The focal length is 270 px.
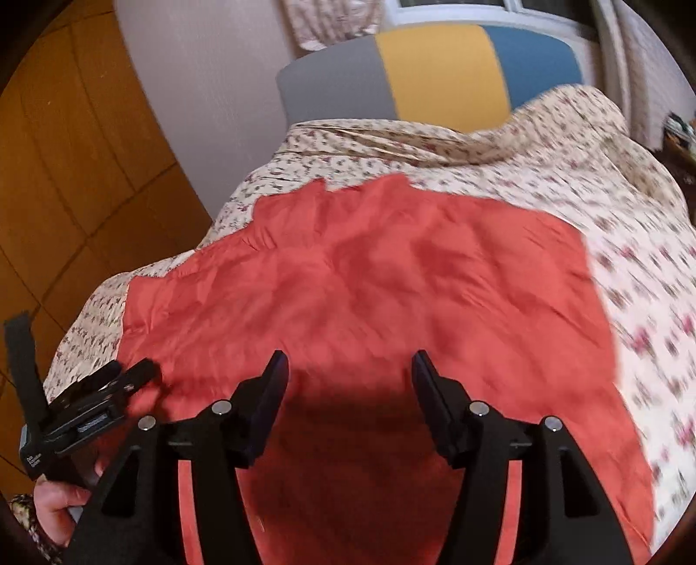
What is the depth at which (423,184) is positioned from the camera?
0.459m

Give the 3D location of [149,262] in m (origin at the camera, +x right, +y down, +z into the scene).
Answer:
(-1.061, -0.146, 1.145)

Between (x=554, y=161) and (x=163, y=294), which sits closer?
(x=163, y=294)

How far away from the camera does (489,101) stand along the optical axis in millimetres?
590

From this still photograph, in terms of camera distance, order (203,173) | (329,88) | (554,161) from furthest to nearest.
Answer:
(203,173), (329,88), (554,161)

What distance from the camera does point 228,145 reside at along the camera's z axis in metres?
1.201

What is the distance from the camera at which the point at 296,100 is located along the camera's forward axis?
74.3 cm

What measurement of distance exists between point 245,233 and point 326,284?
185mm

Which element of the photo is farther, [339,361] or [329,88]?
[329,88]

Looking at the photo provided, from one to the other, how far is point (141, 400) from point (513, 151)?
38.48 inches

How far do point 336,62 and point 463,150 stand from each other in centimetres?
50.8

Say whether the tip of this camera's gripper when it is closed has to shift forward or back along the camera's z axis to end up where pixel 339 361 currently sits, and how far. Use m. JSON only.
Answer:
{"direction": "forward", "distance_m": 0.025}

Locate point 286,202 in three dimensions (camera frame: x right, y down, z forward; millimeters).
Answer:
(-73, -104, 301)

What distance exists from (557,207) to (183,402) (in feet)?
1.510

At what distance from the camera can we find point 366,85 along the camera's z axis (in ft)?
2.190

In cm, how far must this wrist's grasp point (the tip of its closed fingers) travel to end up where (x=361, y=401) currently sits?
2.9

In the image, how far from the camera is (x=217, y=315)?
0.199m

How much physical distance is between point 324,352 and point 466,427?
107 mm

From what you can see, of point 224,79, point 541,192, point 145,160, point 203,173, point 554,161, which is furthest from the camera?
point 203,173

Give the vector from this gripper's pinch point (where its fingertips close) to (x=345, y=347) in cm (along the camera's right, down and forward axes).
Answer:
(-0.3, -0.2, 3.0)

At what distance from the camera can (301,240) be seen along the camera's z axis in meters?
0.264

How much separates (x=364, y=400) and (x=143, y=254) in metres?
1.471

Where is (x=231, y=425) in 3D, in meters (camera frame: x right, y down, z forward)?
(-0.034, 0.040, 0.067)

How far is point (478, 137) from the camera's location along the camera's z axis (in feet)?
1.953

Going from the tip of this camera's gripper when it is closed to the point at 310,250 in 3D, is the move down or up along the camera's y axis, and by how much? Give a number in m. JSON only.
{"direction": "up", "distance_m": 0.072}

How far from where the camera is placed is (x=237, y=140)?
1.177 m
